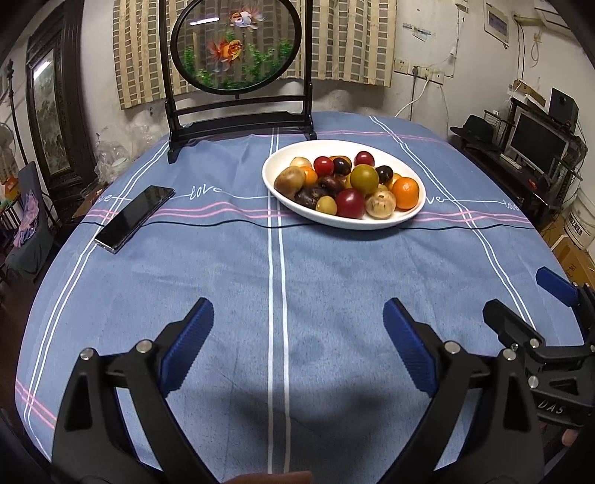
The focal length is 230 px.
With the spot at pixel (372,398) as zero, what's the depth of the spot at pixel (472,195)?
Approximately 199 millimeters.
Distance of the spot at pixel (368,260) from the lens?
Approximately 252 millimeters.
distance from camera to the spot at pixel (282,189)?
Approximately 280 millimeters.
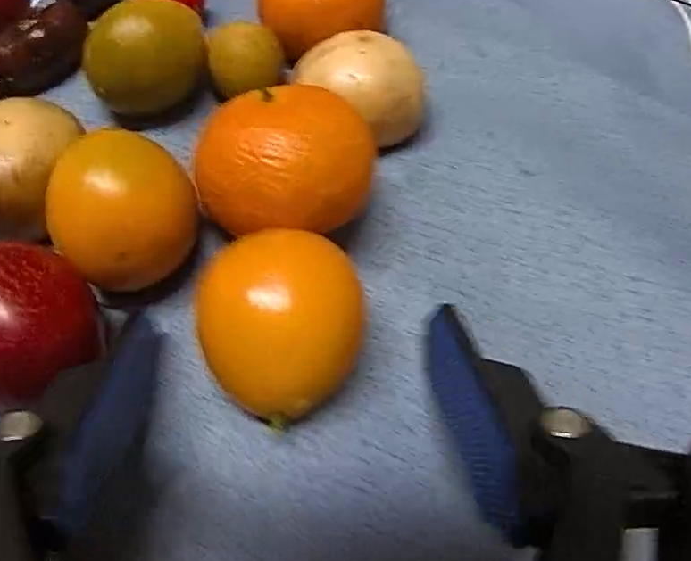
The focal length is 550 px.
With the spot at pixel (436,341) as zero, what's the depth of the spot at pixel (643,60)?
Approximately 77 millimeters.
Distance of the spot at pixel (174,96) from the lens?
Approximately 155 millimeters.
distance from camera to the spot at pixel (320,208)?
Approximately 121 millimeters.
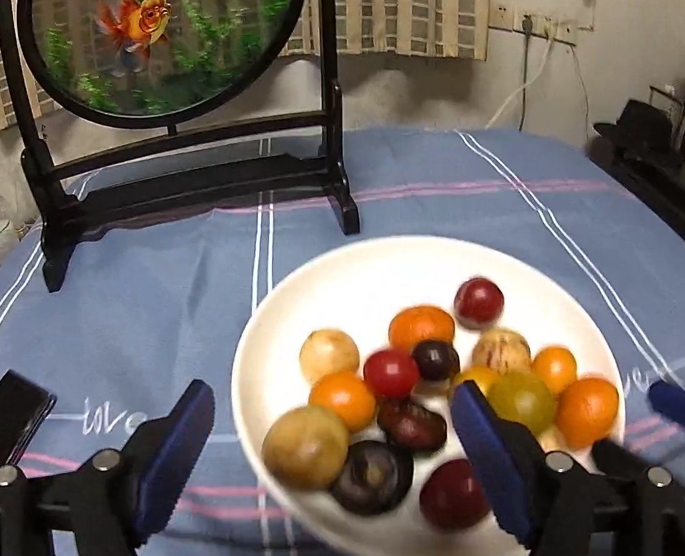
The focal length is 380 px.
With the spot at pixel (488,483) as zero, what's the depth of the spot at pixel (124,376)?
Approximately 159 millimeters.
Distance of the spot at pixel (593,391) from the lens?
Approximately 175 millimeters.
distance from camera to the spot at pixel (263,35)?
Approximately 312 millimeters.
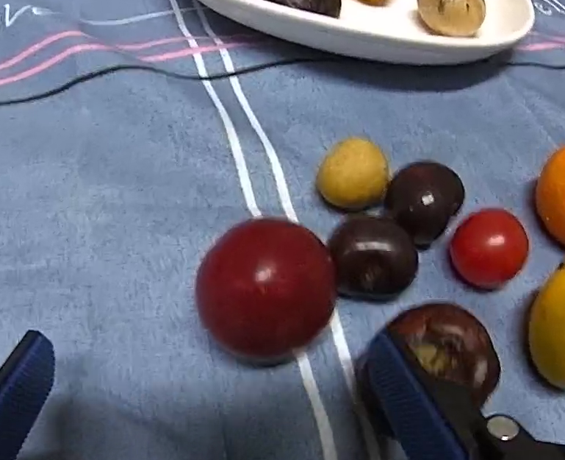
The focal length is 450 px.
With the spot at pixel (148,437) as zero, what's the depth of the spot at pixel (210,207)?
Approximately 47 millimeters.
Distance of the spot at pixel (353,17) from the lens?
Approximately 243 millimeters.
distance from camera to the spot at pixel (443,237)?
Approximately 170 millimeters.
